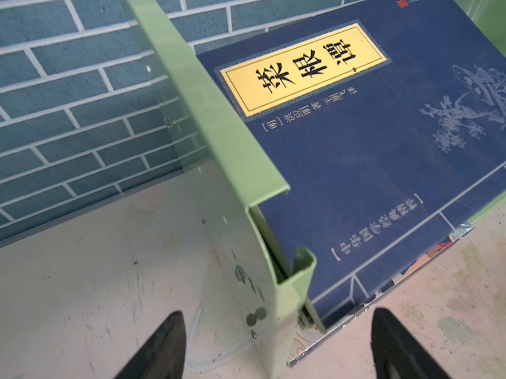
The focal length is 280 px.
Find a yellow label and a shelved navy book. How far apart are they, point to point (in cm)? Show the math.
Yellow label: pixel (267, 81), depth ≈ 13.9 cm
Shelved navy book: pixel (399, 122), depth ≈ 13.9 cm
Gap across the image ≈ 6.9 cm
Depth gap = 13.9 − 13.9 = 0.0 cm
Straight-line distance = √(gap across the image² + depth gap²) = √(6.9² + 0.0²) = 6.9 cm
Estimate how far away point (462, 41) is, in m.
0.170
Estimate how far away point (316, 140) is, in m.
0.127
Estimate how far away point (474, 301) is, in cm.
39.5
